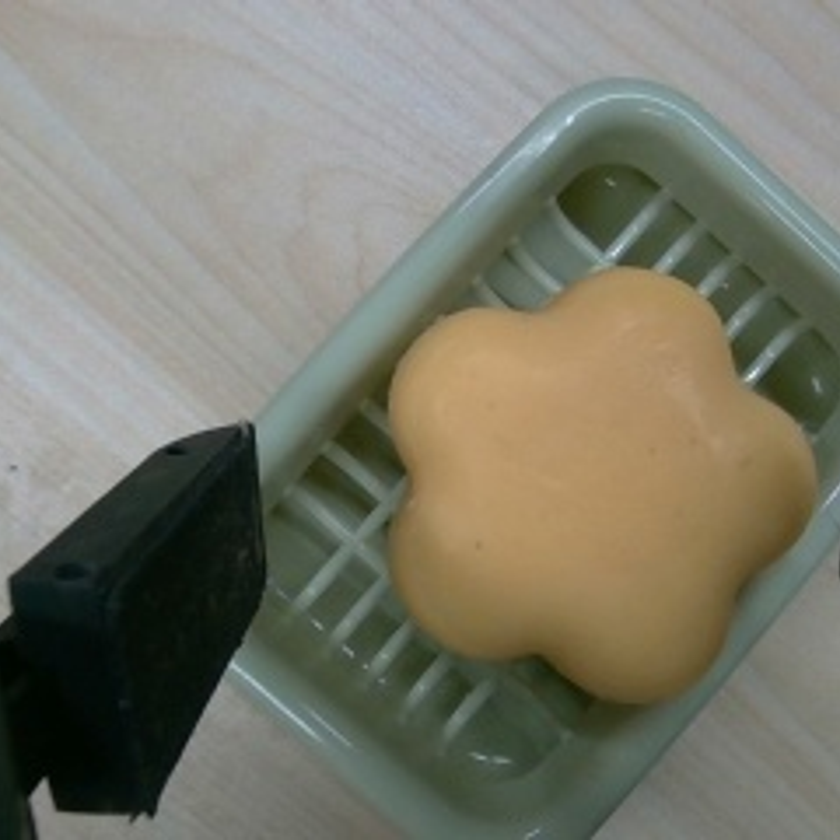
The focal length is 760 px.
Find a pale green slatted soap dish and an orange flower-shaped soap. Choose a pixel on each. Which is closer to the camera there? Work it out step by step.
Pale green slatted soap dish: pixel (778, 306), depth ≈ 14.2 cm
Orange flower-shaped soap: pixel (593, 477), depth ≈ 10.5 cm
Depths: 10.5 < 14.2
Closer: orange flower-shaped soap
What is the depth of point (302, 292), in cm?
15.5
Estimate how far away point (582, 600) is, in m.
0.104
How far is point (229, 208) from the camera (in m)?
0.154
